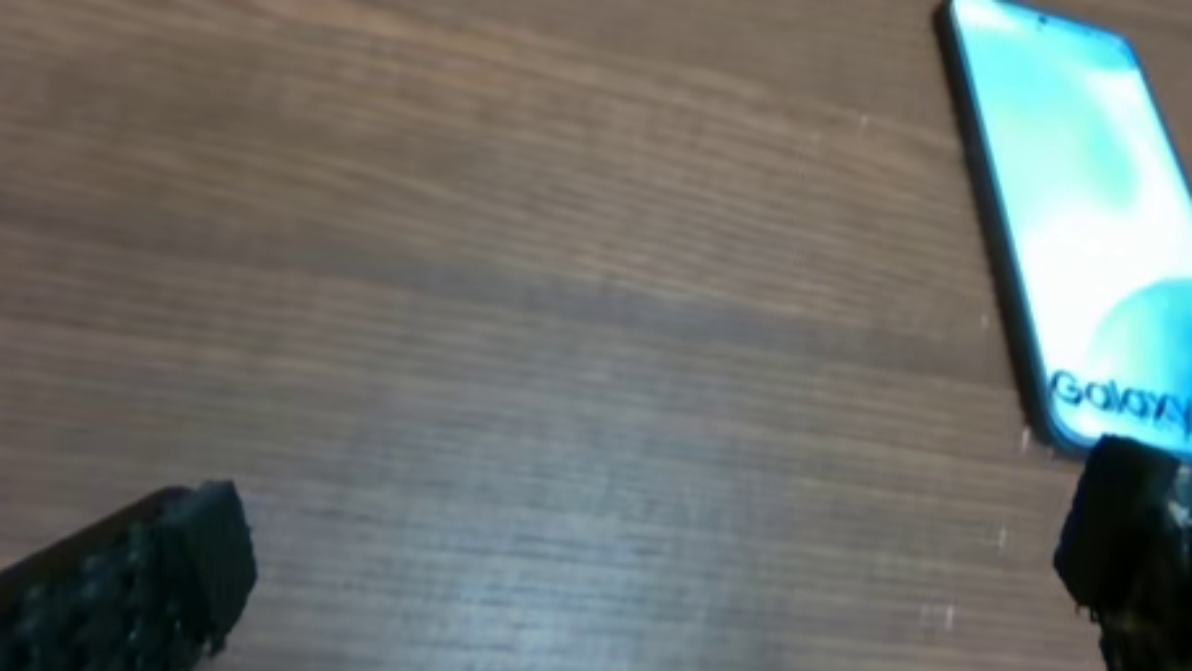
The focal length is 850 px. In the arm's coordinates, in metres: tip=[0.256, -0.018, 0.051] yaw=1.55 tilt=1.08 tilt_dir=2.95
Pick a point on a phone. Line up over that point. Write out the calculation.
Phone: pixel (1133, 352)
Spot straight below the gripper: (508, 627)
Error right in the image ≈ 0.154 m
Error up in the image ≈ 0.072 m
Image right, in the arm's axes = (cos(yaw), sin(yaw)) = (cos(1.55), sin(1.55)) = (0.021, 1.000)
Image up, in the arm's axes = (-sin(yaw), cos(yaw)) = (-1.000, 0.021)
Move = error right × image right + error up × image up = 0.154 × (0.021, 1.000) + 0.072 × (-1.000, 0.021) = (-0.069, 0.156) m
Target = tip + move = (0.256, -0.018) + (-0.069, 0.156) = (0.187, 0.138) m
Length of the move = √((-0.069)² + 0.156²) = 0.171 m
Lined up already (within 0.02 m)? 0.171 ≥ 0.02, so no
